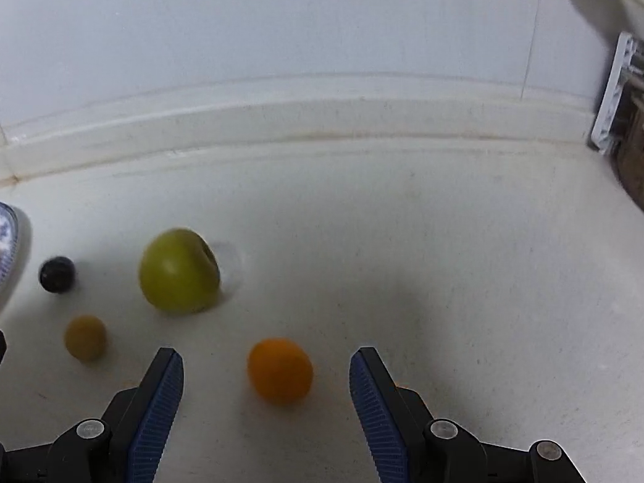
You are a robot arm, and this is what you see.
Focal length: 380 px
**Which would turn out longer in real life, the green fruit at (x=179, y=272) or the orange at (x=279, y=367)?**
The green fruit

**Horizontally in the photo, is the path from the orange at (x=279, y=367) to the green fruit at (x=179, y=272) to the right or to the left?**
Left

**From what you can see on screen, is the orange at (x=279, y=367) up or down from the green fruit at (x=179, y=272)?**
Down

